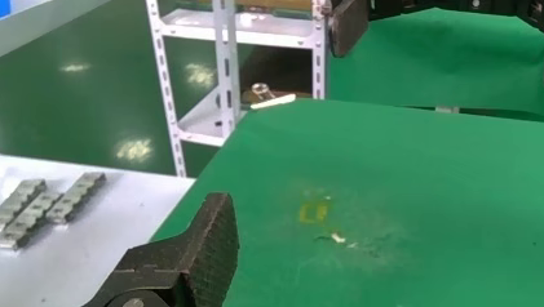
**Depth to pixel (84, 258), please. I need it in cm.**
75.3 cm

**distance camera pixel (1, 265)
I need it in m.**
0.750 m

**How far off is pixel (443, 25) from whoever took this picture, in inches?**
48.0 in

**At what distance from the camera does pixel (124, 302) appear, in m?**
0.113 m

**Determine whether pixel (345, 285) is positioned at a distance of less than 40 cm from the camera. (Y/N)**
N

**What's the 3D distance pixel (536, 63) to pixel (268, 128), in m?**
0.755 m

